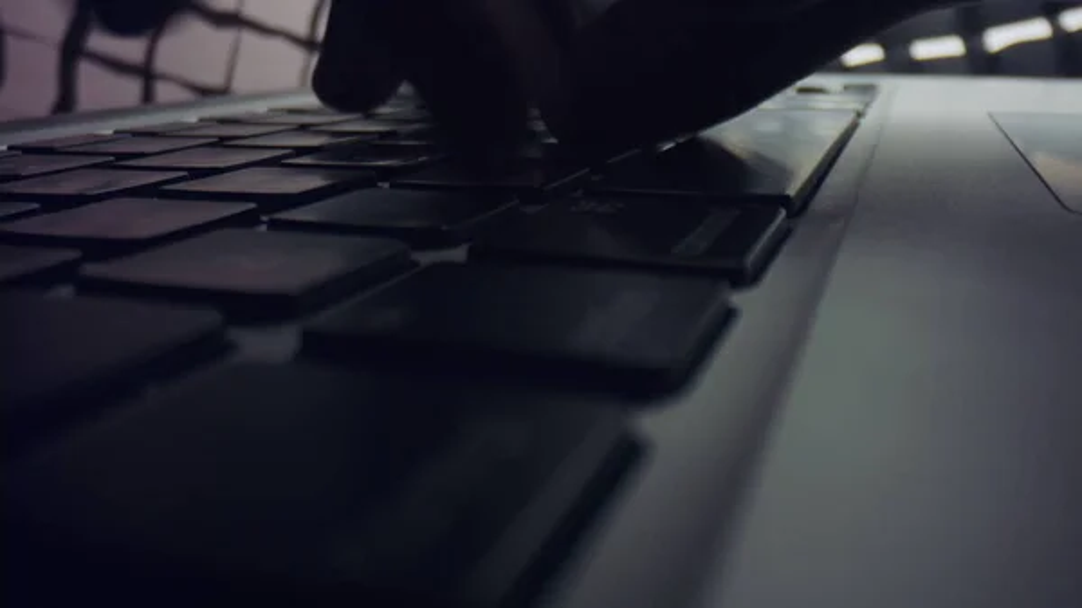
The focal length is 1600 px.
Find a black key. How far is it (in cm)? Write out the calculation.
Position in the image: (536, 325)
Edges: (312, 325), (724, 322)
Size in pixels = sqrt((724 - 312)^2 + (325 - 322)^2) = 412 px
True size ≈ 1.6 cm
Distance = focal length * true size / size in pixels = 1600 * 1.6 / 412 = 6.2 cm
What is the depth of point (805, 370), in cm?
6.0
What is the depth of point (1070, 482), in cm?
5.2
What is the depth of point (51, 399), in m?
0.057
